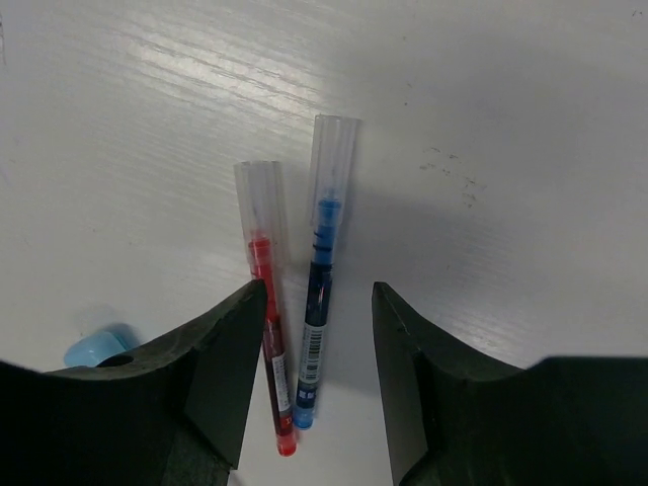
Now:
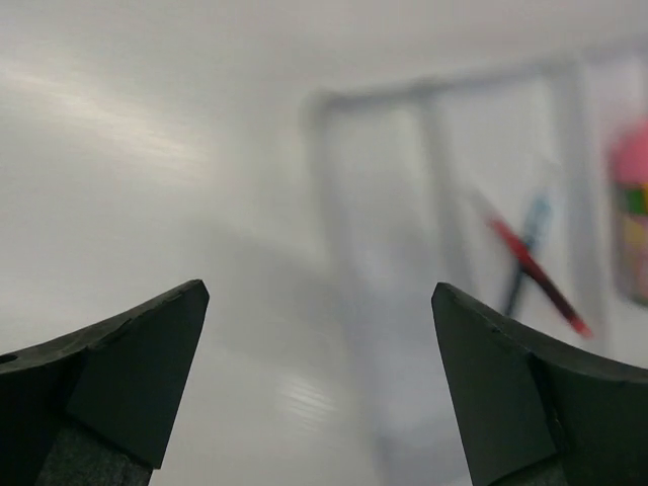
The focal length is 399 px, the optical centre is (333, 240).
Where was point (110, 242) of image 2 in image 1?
hidden
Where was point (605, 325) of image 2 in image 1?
out of view
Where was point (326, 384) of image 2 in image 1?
out of view
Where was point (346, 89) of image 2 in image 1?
out of view
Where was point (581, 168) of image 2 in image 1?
out of view
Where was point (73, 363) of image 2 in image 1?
on the gripper
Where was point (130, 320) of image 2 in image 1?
on the gripper
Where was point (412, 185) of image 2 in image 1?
out of view
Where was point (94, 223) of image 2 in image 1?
hidden
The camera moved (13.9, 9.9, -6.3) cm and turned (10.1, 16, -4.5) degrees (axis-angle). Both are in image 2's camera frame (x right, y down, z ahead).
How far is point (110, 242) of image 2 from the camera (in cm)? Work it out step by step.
Same point in image 1: hidden, so can't triangulate
Depth by eye ≈ 23.7 cm
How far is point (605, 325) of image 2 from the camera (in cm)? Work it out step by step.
Same point in image 1: out of view, so can't triangulate
Depth by eye ≈ 31.8 cm
